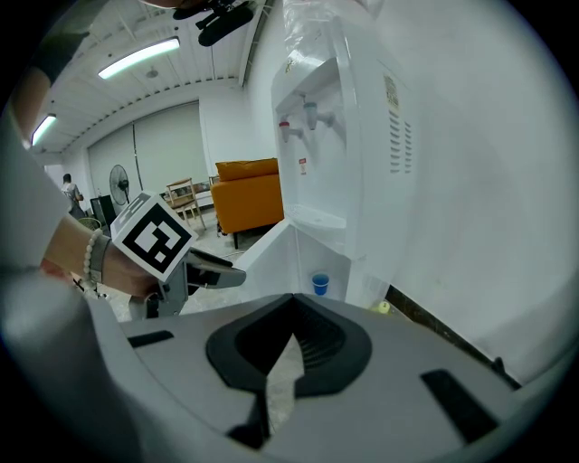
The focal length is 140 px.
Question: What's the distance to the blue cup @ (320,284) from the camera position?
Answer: 0.51 meters

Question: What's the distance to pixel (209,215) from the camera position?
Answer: 2.23 meters

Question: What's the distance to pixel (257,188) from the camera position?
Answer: 0.99 meters

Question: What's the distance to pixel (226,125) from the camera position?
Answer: 2.31 meters

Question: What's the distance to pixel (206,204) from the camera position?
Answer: 2.80 meters

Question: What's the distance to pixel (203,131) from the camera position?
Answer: 2.21 meters

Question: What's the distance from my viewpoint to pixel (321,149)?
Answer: 0.26 meters

